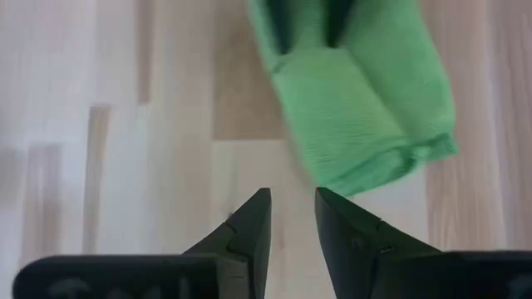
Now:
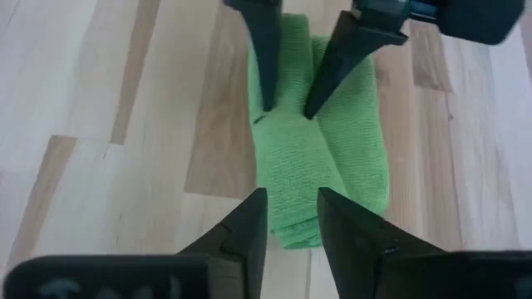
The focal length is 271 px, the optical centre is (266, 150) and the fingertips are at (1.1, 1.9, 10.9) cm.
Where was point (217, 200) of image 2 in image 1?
[247, 144]
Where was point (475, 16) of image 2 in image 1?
out of view
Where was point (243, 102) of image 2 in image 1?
[256, 47]
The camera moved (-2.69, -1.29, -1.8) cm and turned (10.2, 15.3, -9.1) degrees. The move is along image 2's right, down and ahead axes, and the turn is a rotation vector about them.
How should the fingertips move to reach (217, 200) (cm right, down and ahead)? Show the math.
Same point in image 1: (247, 144)
Lens distortion: small
With the camera's turn undone = (247, 144) rotated by (-10.2, -15.3, 9.1) degrees = (168, 185)
Parallax in x = 168 - 217 = -49 px
Pixels from centre = 168 - 266 = -98 px
Depth = (focal length * move right - pixels from centre * move ahead) / parallax = (271 * (-2.69) - (-98) * (-1.8)) / (-49) = (-728.99 - 176.4) / (-49) = -905.39 / (-49) = 18.5 cm
Right of the camera = (x - centre x) * depth / focal length = (217 - 266) * 18.5 / 271 = -3.3 cm
Down from the camera = (y - centre y) * depth / focal length = (200 - 150) * 18.5 / 271 = 3.4 cm
From the fingertips = (right, down, depth) - fingertips = (-3.3, 3.4, 18.5) - (1.1, 1.9, 10.9) = (-4.4, 1.5, 7.6) cm
Between the fingers? no
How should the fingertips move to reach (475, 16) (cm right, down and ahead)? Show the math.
Same point in image 1: out of view, so can't triangulate
Depth: about 13.9 cm
Right of the camera: about 10.9 cm
Down from the camera: about -7.0 cm
From the fingertips = (right, down, depth) - fingertips = (10.9, -7.0, 13.9) - (1.1, 1.9, 10.9) = (9.8, -8.9, 3.0) cm
Between the fingers? no
